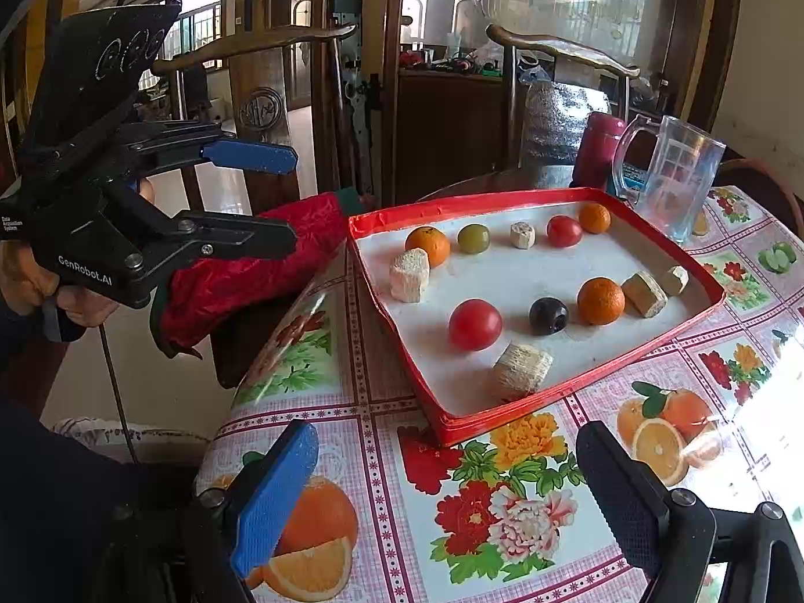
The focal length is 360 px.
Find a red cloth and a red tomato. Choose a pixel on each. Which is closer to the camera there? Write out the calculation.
Red cloth: at (208, 290), depth: about 51.0 cm
Red tomato: at (476, 325), depth: about 21.0 cm
Comparison: 21.0 < 51.0
Closer: red tomato
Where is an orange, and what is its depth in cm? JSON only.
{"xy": [314, 574], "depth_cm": 12.6}
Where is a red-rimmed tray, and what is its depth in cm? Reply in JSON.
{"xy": [450, 380], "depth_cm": 21.0}
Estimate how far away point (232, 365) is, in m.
0.522
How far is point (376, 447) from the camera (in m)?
0.178
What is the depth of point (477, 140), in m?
1.148
